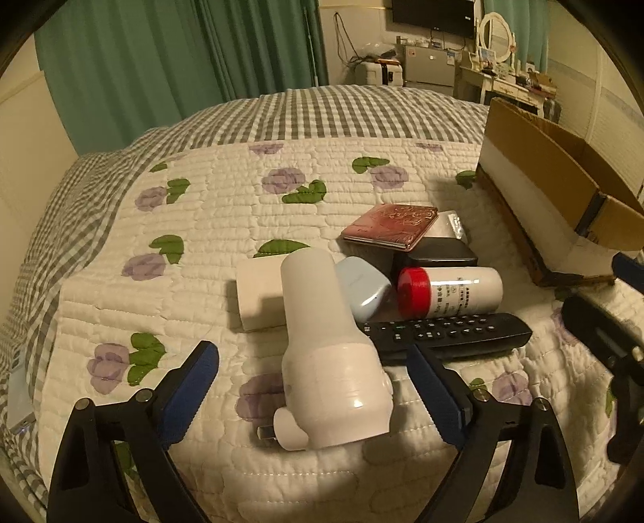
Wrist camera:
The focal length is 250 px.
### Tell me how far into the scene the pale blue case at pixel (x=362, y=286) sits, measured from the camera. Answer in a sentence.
It's 175 millimeters away.

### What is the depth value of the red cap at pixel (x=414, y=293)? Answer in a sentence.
That's 145 millimeters.

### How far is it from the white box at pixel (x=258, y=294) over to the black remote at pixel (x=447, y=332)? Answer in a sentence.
I get 123 millimeters.

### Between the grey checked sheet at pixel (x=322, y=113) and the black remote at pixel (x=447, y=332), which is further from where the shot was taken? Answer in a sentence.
The grey checked sheet is more distant.

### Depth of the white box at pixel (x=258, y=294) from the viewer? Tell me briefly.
Around 162 millimeters.

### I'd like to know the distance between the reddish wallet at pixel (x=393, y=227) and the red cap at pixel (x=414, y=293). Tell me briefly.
About 70 millimeters apart.

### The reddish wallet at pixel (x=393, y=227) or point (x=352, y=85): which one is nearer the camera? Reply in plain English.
The reddish wallet at pixel (x=393, y=227), by the look of it.

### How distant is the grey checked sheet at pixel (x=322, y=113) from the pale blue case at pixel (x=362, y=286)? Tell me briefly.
Looks like 314 millimeters.

